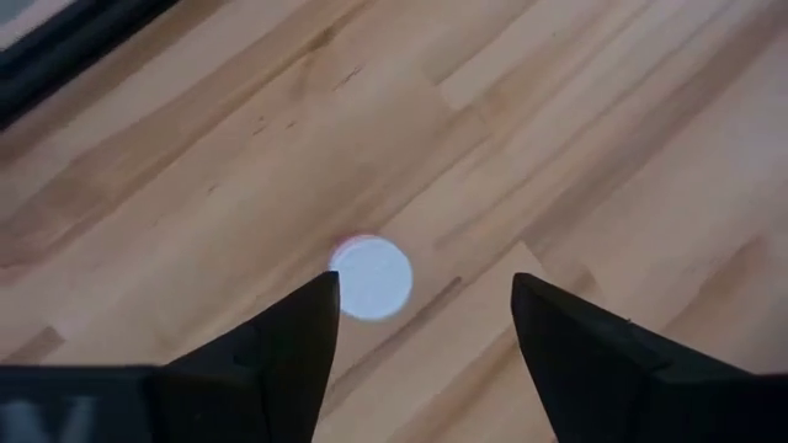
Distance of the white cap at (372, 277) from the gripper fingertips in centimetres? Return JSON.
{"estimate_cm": 7.8}
